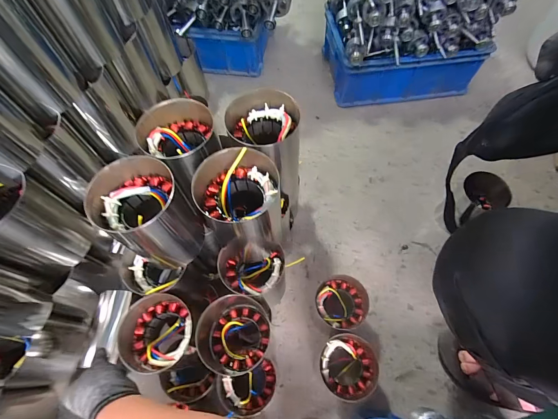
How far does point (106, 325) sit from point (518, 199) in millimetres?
1018

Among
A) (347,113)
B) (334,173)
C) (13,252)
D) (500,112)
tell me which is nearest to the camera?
(500,112)

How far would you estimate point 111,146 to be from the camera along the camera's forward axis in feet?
2.03

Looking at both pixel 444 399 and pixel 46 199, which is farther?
pixel 444 399

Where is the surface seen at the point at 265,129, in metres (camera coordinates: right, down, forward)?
(-0.018, -0.111, 0.409)

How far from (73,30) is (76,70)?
60 millimetres

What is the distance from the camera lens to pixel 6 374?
45.3cm

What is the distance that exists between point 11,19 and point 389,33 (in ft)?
2.41

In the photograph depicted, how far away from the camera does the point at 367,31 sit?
2.482ft

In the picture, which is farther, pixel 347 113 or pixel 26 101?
pixel 347 113

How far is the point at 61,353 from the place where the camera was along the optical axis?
1.790 ft

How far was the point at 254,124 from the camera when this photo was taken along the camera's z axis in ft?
1.32

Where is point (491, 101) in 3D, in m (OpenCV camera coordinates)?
(0.631, -0.320, 0.877)

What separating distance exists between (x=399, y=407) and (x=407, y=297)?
20.1 centimetres

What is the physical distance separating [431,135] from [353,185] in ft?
0.92

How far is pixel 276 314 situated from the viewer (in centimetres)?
61.5

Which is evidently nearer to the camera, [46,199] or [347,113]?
[46,199]

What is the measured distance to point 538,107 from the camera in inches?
14.97

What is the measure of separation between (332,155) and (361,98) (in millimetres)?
210

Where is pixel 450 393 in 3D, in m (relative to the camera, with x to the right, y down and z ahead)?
(0.317, 0.341, 0.548)

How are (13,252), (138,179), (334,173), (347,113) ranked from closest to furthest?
(138,179) < (13,252) < (334,173) < (347,113)

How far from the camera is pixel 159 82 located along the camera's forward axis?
2.323 ft

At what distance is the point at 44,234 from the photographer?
0.47 m
